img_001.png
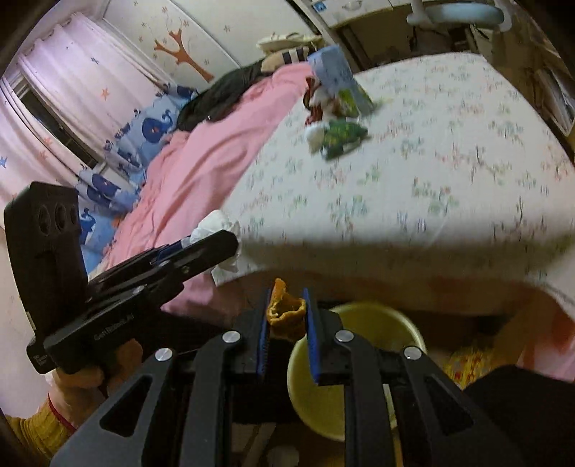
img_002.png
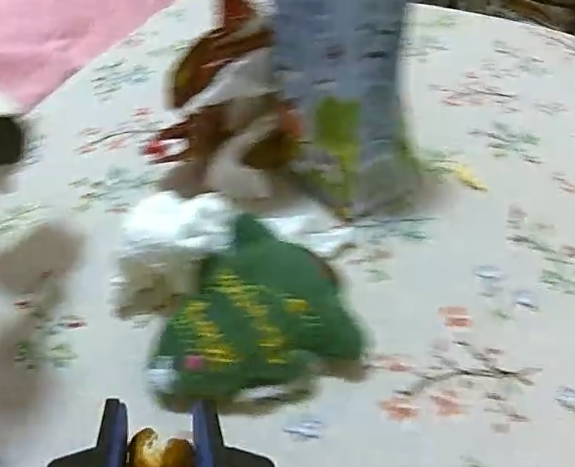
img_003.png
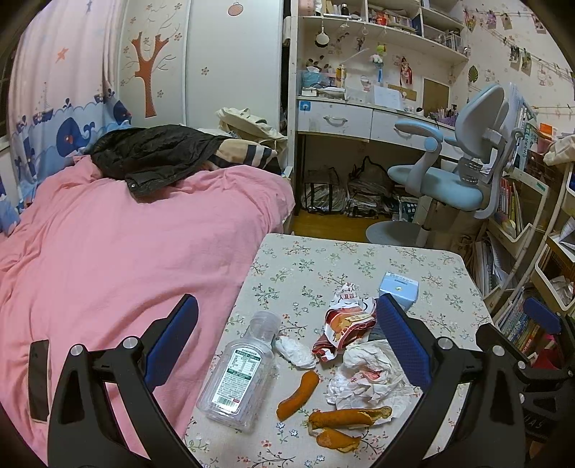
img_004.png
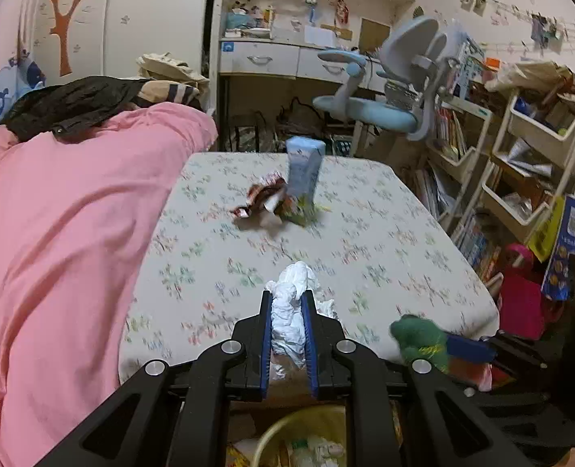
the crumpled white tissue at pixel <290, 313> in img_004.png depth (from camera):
0.119 metres
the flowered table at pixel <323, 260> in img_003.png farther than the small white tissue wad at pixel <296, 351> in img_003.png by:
0.191 metres
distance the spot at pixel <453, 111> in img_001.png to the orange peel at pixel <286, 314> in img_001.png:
0.301 metres
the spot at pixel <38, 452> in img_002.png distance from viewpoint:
0.141 metres
